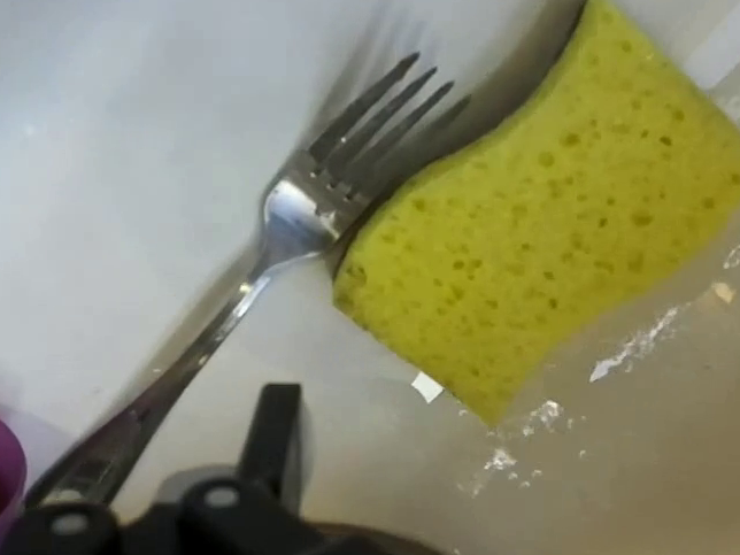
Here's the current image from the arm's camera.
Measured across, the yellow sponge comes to 7 centimetres.
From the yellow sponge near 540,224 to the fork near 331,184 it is 6 centimetres.
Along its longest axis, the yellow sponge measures 11 centimetres.
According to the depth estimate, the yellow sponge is 25 centimetres from the camera.
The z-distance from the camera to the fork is 25 centimetres.
